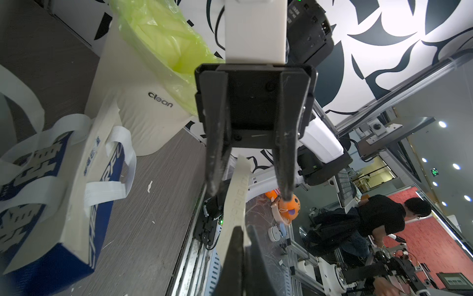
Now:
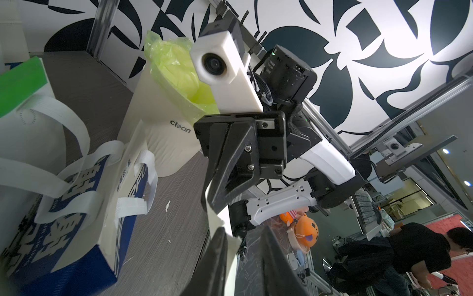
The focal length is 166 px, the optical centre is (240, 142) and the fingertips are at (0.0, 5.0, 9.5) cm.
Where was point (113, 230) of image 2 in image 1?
[82, 221]
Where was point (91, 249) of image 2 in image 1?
[52, 248]
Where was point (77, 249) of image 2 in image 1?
[36, 246]
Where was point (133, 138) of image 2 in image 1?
[101, 113]
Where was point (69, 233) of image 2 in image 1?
[25, 225]
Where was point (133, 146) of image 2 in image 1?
[102, 121]
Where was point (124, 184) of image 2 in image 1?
[94, 166]
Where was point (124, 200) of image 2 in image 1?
[95, 185]
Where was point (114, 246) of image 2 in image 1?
[87, 237]
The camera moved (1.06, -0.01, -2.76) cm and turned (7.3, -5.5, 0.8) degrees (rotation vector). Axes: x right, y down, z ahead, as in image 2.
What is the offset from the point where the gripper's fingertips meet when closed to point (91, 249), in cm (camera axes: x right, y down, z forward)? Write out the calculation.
Same point in image 1: (52, 248)
Lens distortion: small
Without the rotation = (52, 248) rotated by (-7.3, 5.5, -0.8) degrees = (72, 270)
Shift in y = 270 - 249 = 21 px
Pixels from centre = 270 - 142 = 128 px
Depth = (focal length * move down - pixels from centre * move ahead) / shift = (166 * (-0.01) - 128 * (-2.76)) / 21 = (-1.66 - (-353.28)) / 21 = 351.62 / 21 = 16.7 cm
Right of the camera: about -15.1 cm
Down from the camera: about 10.1 cm
Offset = (right, down, depth) - fingertips = (-15.1, 10.1, 16.7) - (0.0, 5.0, 9.5) = (-15.1, 5.1, 7.2) cm
Would the fingertips close on that exact spot? no
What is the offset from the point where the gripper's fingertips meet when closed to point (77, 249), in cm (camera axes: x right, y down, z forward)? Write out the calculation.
Same point in image 1: (36, 246)
Lens distortion: small, but non-square pixels can throw off triangulation
Depth: about 18.0 cm
Right of the camera: about -17.8 cm
Down from the camera: about 10.9 cm
Offset = (right, down, depth) - fingertips = (-17.8, 10.9, 18.0) - (0.0, 5.0, 9.5) = (-17.8, 5.9, 8.5) cm
Would the fingertips close on that exact spot? no
